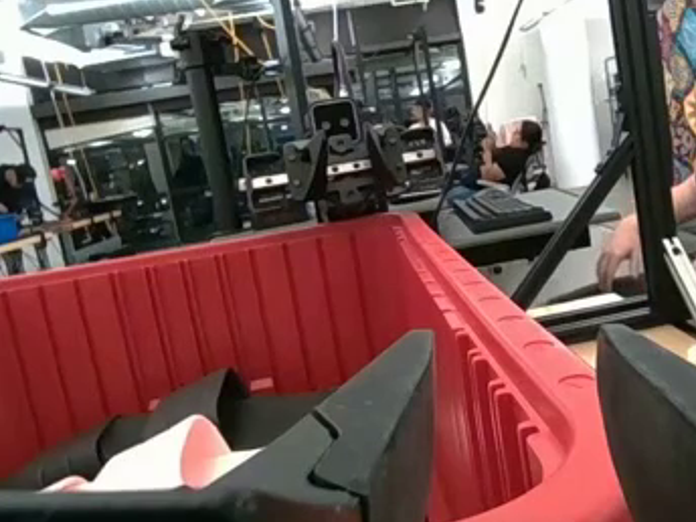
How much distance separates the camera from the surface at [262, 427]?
It's 0.57 m away.

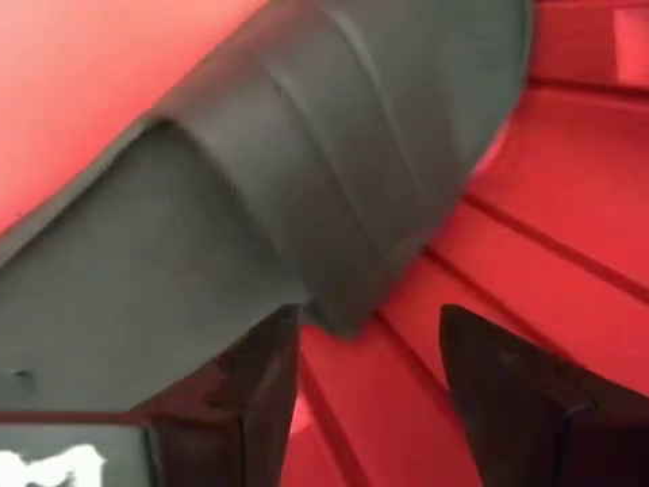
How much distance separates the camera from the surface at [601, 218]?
It's 0.13 m away.

